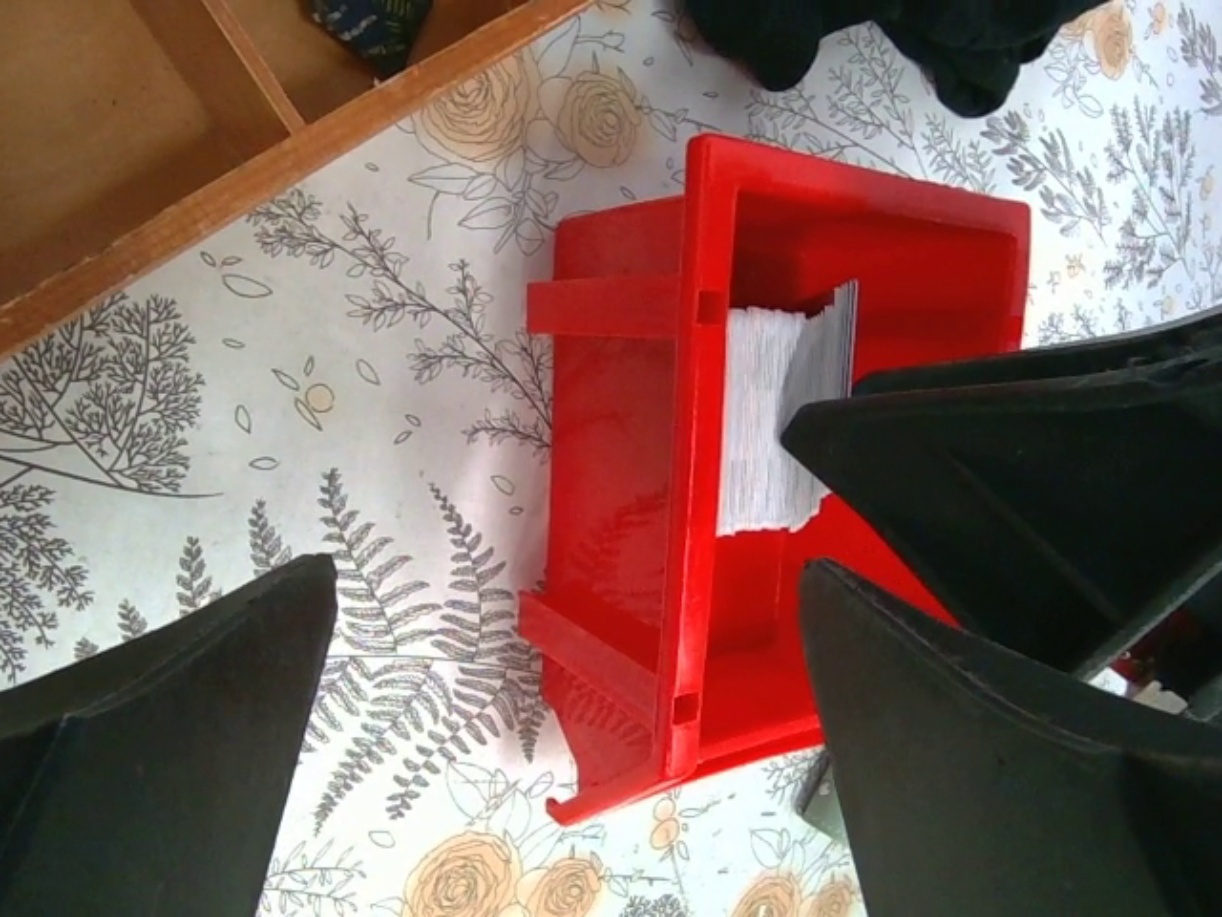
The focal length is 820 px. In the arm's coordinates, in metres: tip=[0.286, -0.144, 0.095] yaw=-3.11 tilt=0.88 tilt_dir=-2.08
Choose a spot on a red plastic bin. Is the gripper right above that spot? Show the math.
Red plastic bin: pixel (655, 621)
Going straight down, the gripper lands at: (397, 492)
Offset right in the picture ≈ 0.043 m
Offset up in the picture ≈ -0.027 m
Picture right, in the arm's axes = (cos(yaw), sin(yaw)) = (cos(-3.11), sin(-3.11)) = (-1.000, -0.032)
Picture up, in the arm's axes = (-sin(yaw), cos(yaw)) = (0.032, -1.000)
Move = offset right · picture right + offset up · picture up = 0.043 · (-1.000, -0.032) + (-0.027) · (0.032, -1.000) = (-0.044, 0.026) m
Target = tip + move = (0.286, -0.144) + (-0.044, 0.026) = (0.242, -0.118) m
Length of the move = √((-0.044)² + 0.026²) = 0.051 m
Lined up (within 0.02 m)? 0.051 ≥ 0.02, so no
